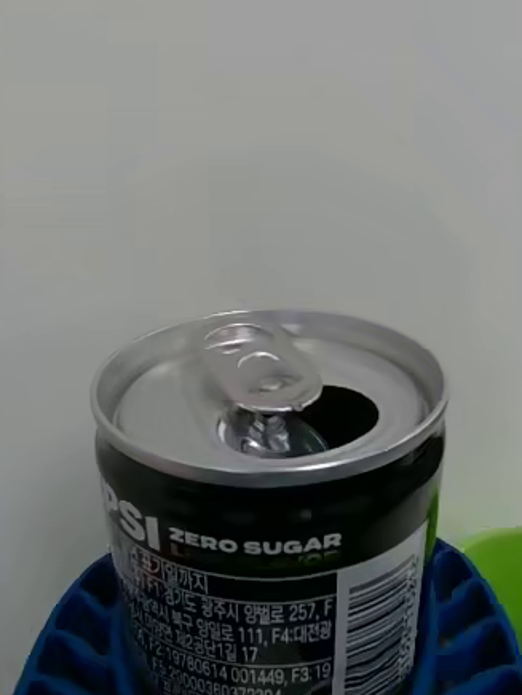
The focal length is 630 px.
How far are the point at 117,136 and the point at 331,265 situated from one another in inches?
3.46

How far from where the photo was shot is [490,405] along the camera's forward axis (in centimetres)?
31.5

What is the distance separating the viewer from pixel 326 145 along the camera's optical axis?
205mm

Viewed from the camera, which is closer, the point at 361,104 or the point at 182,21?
the point at 182,21

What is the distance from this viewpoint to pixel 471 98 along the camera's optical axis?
0.762 feet

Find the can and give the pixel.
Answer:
(270, 557)

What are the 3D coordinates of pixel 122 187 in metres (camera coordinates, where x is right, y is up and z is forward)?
(-0.038, 0.044, 0.173)

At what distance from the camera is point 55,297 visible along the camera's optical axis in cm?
17.4

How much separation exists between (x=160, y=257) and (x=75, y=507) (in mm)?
84

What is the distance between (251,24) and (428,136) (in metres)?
0.082

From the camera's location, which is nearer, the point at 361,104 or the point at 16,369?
the point at 16,369

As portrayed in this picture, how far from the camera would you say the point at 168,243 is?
0.612 ft

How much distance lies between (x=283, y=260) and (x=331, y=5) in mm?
79

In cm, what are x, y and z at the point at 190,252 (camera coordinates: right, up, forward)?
(-2.1, 2.9, 19.2)

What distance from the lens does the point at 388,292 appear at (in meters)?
0.244

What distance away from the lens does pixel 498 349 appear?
0.301 meters

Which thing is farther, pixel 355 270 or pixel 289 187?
pixel 355 270

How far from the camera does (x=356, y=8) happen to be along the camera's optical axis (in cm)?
19.3
